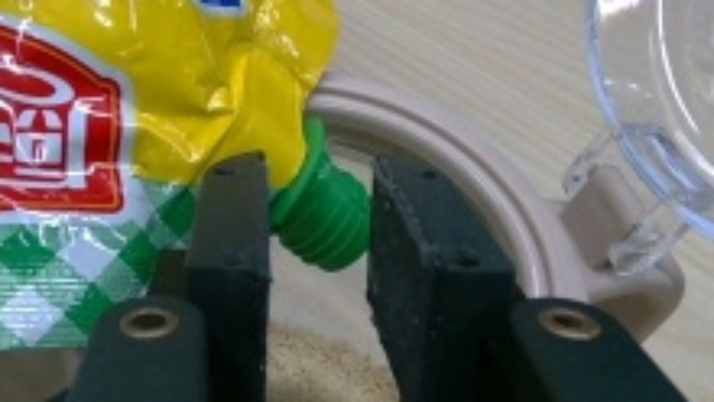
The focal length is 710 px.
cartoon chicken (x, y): not in this picture
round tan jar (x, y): (611, 251)
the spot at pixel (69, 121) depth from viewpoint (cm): 8.3
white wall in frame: nope
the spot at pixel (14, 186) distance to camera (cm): 8.0
